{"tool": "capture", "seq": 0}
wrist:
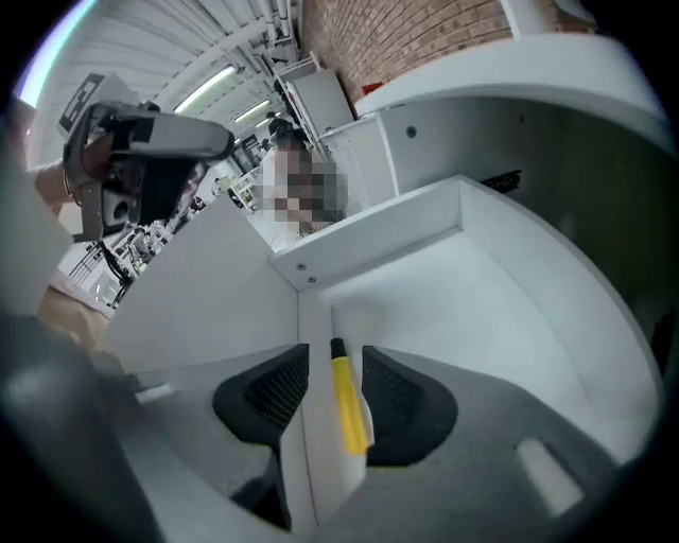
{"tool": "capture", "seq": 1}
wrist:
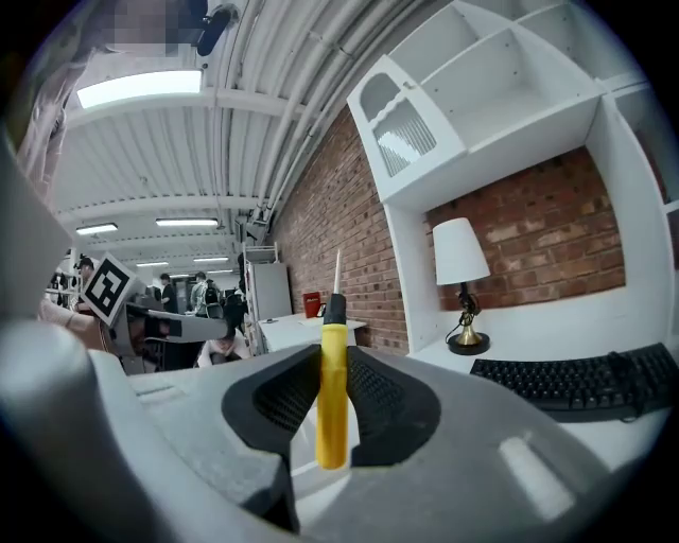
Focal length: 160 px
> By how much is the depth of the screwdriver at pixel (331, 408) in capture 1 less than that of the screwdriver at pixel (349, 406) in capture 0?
0.039 m.
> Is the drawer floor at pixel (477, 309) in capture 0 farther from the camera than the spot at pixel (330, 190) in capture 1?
No.
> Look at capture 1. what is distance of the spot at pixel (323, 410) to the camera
~0.092 m.
